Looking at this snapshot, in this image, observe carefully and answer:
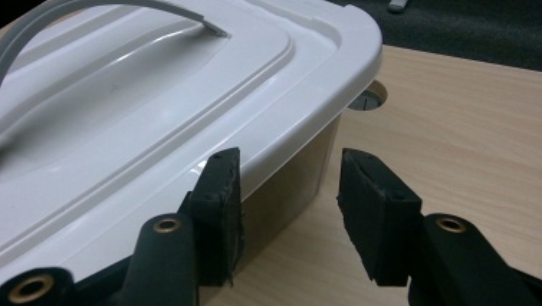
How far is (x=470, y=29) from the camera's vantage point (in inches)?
53.18

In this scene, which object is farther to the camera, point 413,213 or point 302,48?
point 302,48

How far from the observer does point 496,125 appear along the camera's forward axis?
0.27 metres

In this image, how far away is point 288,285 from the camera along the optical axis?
21.2 cm

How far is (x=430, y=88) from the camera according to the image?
304mm

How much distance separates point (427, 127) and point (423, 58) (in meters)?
0.10

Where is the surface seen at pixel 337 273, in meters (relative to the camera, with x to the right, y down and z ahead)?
(0.045, 0.082, 0.213)

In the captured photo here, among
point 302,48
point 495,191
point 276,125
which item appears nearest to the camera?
point 276,125

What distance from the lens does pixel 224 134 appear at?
0.461ft

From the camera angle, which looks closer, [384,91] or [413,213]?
[413,213]

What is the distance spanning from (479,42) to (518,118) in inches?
50.31

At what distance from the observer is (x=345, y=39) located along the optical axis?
0.17 metres

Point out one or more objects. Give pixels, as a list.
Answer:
- white lidded box (138, 115)

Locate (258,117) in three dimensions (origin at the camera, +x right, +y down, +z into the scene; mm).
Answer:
(-6, -16, 135)

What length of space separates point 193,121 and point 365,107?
0.21 meters

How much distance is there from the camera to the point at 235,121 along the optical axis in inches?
5.86

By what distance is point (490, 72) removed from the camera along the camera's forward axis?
309 mm

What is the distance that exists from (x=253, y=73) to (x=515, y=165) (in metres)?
0.22
